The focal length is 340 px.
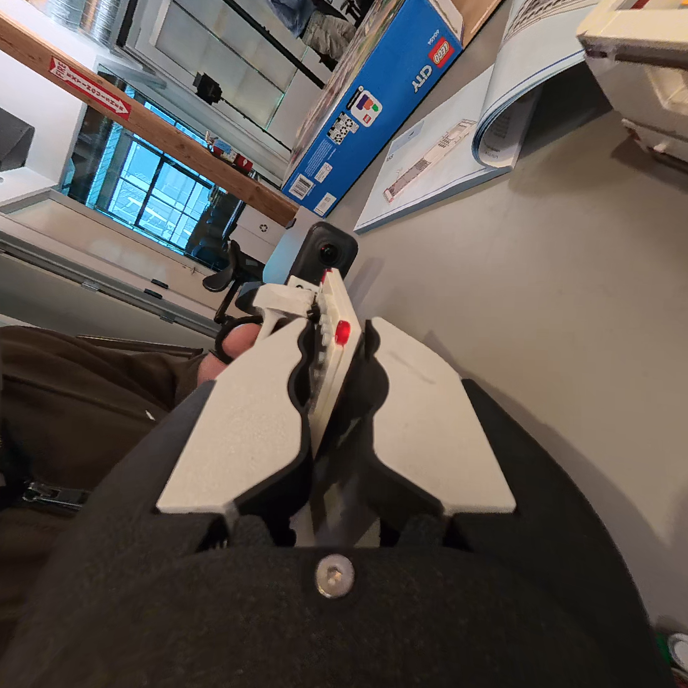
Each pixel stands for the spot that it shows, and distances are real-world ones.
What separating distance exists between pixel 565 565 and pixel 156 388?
16.57 inches

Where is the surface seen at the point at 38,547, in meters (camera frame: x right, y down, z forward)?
(-0.196, 0.130, 0.213)

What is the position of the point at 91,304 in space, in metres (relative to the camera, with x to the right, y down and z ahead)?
(-2.126, -0.326, 2.808)

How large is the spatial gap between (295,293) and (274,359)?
6.8 cm

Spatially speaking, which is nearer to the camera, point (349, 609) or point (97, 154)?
point (349, 609)

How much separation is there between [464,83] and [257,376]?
0.38m

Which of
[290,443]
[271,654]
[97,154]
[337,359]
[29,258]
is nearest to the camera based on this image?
[271,654]

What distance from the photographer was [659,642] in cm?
9.3

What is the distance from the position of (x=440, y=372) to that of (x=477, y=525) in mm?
45

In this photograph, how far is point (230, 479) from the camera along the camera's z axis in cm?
6.7

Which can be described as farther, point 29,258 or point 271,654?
point 29,258

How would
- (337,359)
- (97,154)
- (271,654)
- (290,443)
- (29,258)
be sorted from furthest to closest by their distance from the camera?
(97,154) > (29,258) > (337,359) > (290,443) > (271,654)

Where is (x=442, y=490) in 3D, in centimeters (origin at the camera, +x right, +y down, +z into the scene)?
(1.9, 2.9, 6.6)

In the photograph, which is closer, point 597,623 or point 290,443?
point 597,623

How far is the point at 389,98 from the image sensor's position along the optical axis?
39.1 cm

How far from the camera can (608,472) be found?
0.12 m

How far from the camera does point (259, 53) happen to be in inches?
185.37

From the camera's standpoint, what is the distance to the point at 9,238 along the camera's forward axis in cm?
248.8

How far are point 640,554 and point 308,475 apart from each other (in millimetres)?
109

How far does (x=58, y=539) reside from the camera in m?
0.22

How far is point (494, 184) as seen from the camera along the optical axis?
0.23 metres

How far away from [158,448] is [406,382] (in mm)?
63

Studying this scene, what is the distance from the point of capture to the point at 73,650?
0.04 m
